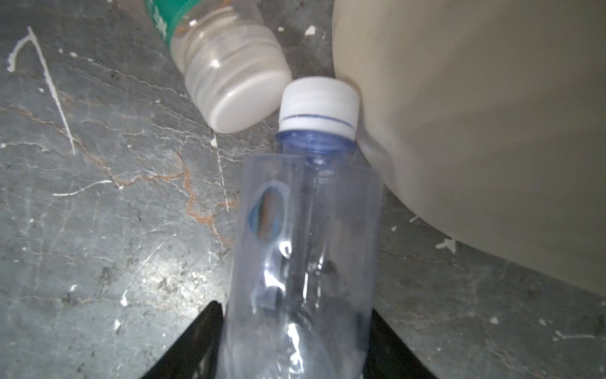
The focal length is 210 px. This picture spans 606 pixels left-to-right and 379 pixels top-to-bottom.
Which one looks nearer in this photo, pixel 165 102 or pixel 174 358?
pixel 174 358

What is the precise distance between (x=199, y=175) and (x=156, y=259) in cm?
4.9

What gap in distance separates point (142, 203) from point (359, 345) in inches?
4.73

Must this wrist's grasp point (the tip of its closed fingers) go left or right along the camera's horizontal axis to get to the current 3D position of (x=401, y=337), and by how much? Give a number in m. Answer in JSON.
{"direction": "right", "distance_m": 0.062}

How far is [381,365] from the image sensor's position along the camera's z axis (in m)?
0.066

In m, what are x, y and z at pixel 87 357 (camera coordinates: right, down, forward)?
(-0.110, 0.086, 0.115)

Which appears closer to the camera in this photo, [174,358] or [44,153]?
[174,358]

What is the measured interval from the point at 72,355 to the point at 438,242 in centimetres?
20.9

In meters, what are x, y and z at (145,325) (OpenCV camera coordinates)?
(-0.078, 0.069, 0.116)

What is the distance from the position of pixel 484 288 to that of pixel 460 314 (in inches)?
0.75

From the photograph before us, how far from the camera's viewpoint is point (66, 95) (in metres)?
0.117

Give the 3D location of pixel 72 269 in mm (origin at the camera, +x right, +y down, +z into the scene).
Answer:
(-119, 41, 116)

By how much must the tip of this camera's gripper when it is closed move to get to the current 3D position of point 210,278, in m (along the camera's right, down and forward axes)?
(-0.042, -0.005, 0.021)

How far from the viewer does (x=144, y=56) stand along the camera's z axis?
0.383ft

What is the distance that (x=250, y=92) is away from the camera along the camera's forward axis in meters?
0.074

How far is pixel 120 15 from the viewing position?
4.60 inches

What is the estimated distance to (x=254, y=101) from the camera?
80mm

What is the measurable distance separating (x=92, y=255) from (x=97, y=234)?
1.1 cm

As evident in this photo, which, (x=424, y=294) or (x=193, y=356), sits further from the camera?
(x=424, y=294)

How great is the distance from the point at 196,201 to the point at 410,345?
0.138 m

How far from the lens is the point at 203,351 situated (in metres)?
0.072

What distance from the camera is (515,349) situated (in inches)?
4.58

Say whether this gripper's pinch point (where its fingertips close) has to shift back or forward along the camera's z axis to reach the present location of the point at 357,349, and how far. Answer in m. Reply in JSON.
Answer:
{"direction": "back", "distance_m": 0.026}

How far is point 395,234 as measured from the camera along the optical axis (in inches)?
4.57

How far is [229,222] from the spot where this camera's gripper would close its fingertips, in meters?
0.051
